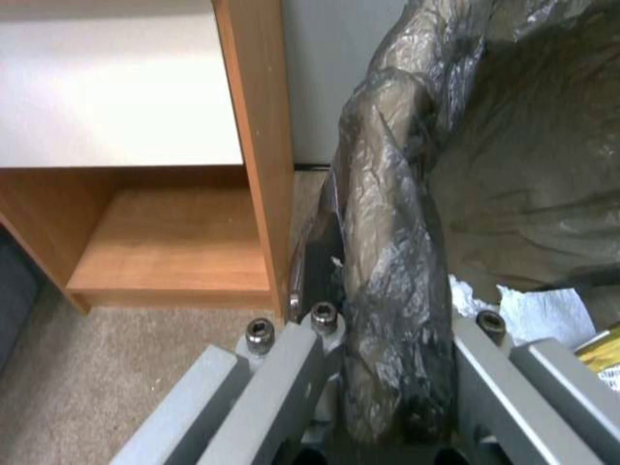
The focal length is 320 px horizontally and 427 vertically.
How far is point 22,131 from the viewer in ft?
1.12

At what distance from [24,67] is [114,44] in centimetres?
9.7

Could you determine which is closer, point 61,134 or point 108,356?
point 61,134

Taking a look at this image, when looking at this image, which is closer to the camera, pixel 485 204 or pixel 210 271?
pixel 485 204

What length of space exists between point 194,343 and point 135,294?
0.12 metres

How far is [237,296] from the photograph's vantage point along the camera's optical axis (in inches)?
22.15

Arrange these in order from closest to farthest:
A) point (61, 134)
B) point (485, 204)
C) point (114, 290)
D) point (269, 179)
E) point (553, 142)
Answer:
point (553, 142), point (485, 204), point (61, 134), point (269, 179), point (114, 290)

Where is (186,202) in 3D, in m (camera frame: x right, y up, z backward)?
(-0.253, 0.050, -0.647)

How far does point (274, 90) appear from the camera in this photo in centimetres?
48.1

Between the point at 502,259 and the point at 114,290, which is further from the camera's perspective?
the point at 114,290

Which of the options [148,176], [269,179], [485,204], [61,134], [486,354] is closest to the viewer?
[486,354]

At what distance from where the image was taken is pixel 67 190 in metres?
0.54

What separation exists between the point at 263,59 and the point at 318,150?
336 millimetres

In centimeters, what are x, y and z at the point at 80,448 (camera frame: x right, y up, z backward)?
(-36.7, -25.7, -49.8)

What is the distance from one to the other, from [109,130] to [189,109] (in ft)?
0.32

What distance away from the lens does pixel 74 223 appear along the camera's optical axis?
0.55 m

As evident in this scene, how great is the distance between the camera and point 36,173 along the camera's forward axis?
470mm

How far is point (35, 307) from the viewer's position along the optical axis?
609mm

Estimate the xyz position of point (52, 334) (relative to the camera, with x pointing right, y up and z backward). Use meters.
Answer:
(-0.487, -0.143, -0.590)

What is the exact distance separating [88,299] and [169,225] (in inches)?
7.07

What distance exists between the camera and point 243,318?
0.60 meters

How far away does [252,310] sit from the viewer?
594 mm

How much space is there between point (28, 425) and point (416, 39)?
708 mm
